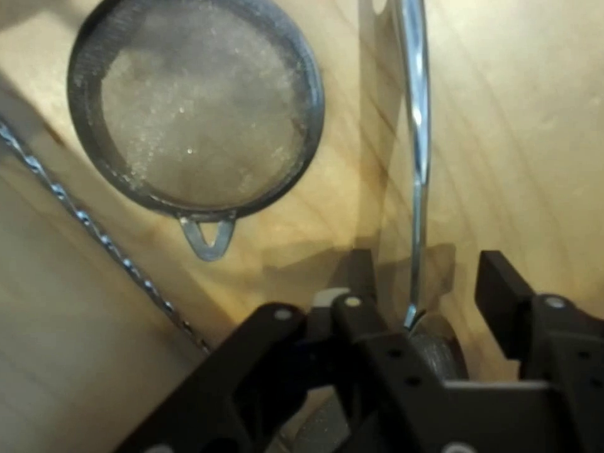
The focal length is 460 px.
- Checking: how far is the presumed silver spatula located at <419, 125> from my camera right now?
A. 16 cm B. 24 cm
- A. 16 cm
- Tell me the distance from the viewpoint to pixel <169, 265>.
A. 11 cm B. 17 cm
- B. 17 cm
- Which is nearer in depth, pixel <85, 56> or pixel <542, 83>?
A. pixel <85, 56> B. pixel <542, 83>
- A. pixel <85, 56>
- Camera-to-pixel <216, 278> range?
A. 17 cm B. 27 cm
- A. 17 cm
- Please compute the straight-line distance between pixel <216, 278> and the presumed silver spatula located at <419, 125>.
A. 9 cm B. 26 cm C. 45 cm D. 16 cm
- A. 9 cm
